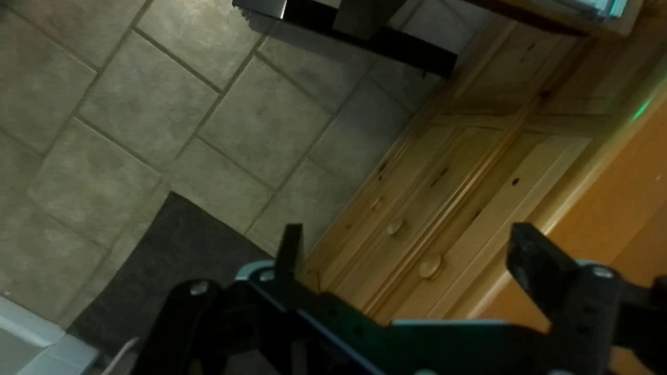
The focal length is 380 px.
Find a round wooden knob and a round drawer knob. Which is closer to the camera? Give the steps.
Round wooden knob: pixel (431, 261), depth ≈ 58.3 cm
Round drawer knob: pixel (394, 225), depth ≈ 78.3 cm
Comparison: 58.3 < 78.3
Closer: round wooden knob
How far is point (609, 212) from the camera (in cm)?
39.1
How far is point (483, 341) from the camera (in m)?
0.091
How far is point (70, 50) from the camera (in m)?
1.089
